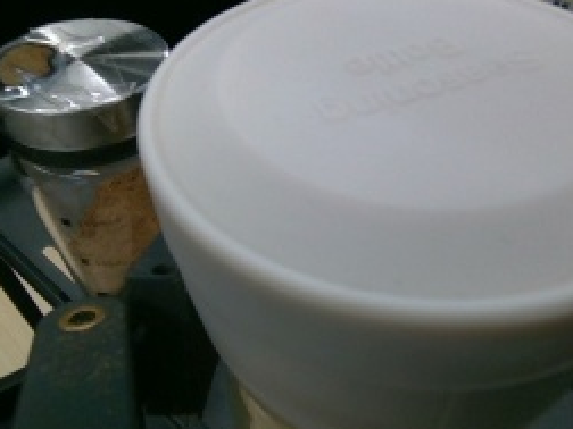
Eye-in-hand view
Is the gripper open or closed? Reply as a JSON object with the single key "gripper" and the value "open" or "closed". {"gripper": "open"}
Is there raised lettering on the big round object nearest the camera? Yes, there is.
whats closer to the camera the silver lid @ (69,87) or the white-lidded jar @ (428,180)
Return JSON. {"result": "white-lidded jar"}
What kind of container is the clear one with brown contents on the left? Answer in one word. Jar
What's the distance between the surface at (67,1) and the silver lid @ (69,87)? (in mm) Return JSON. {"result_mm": 1275}
